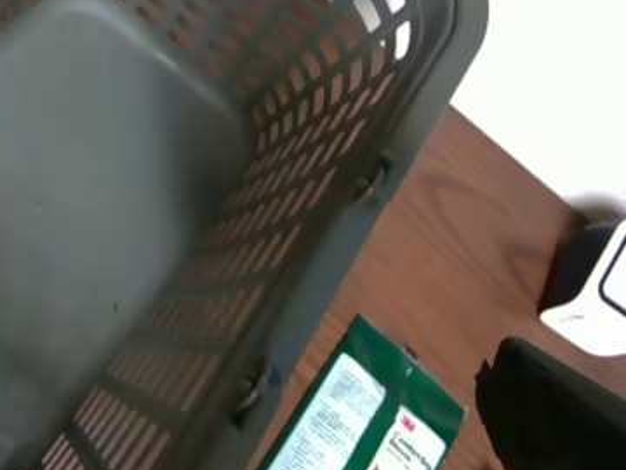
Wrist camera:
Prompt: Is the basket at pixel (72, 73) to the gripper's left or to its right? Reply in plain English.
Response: That's left.

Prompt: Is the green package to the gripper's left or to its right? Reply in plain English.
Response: That's right.

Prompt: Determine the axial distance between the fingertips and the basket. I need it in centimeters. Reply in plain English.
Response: 39.7 centimeters forward.

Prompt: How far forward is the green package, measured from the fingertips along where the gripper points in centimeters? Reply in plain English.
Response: About 26.2 centimeters, forward only.

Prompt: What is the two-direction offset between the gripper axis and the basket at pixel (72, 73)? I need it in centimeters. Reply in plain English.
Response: It's 14.4 centimeters left and 6.8 centimeters down.

